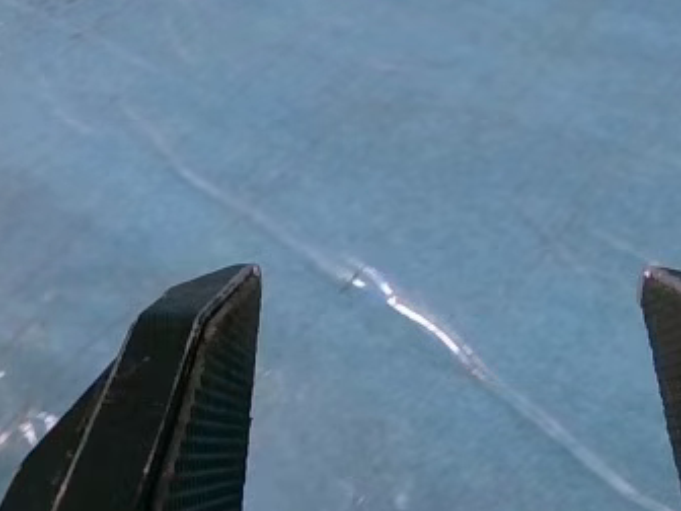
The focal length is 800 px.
Identify the one closer to the camera: the spot at pixel (493, 380) or the spot at pixel (325, 248).
[a] the spot at pixel (493, 380)
[b] the spot at pixel (325, 248)
Answer: a
If you stretched a string from the spot at pixel (333, 90) straight to the spot at pixel (319, 455), how long would it be?
[a] 6.4 centimetres
[b] 11.7 centimetres
[c] 21.3 centimetres
Answer: b
Work out how far the spot at pixel (47, 136) is from the spot at pixel (513, 112).
[a] 55.6 centimetres
[b] 28.7 centimetres
[c] 14.8 centimetres
[d] 107.7 centimetres
Answer: c
I need to know if the spot at pixel (513, 112) is closer than 9 centimetres to the camera.
[a] Yes
[b] No
Answer: b
How much more remote from the camera is the spot at pixel (333, 90) than the spot at pixel (361, 402)?
[a] 6.8 centimetres
[b] 2.0 centimetres
[c] 3.7 centimetres
Answer: a
For my depth test, please say which of the spot at pixel (47, 136) and the spot at pixel (319, 455) is the farther object.
[a] the spot at pixel (319, 455)
[b] the spot at pixel (47, 136)
Answer: b
